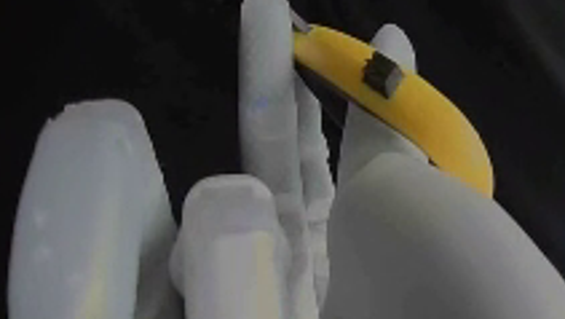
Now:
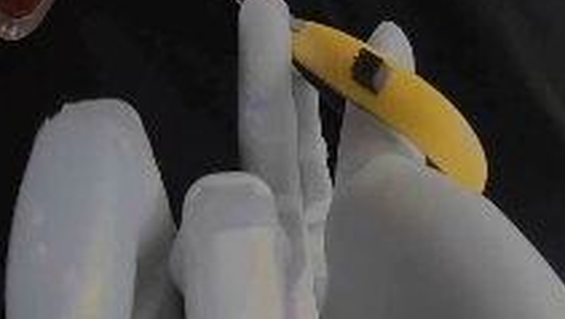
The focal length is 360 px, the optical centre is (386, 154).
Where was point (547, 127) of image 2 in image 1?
[548, 84]
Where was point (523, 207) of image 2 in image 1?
[525, 161]
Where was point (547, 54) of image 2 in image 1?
[548, 13]
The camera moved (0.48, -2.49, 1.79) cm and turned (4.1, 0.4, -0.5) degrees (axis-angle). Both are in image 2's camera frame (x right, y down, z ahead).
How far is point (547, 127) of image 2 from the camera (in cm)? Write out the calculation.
Same point in image 1: (548, 84)
Lens distortion: too large to triangulate
Depth ≈ 93.1 cm
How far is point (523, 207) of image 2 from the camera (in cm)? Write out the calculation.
Same point in image 1: (525, 161)
Lens distortion: too large to triangulate
Depth ≈ 86.0 cm
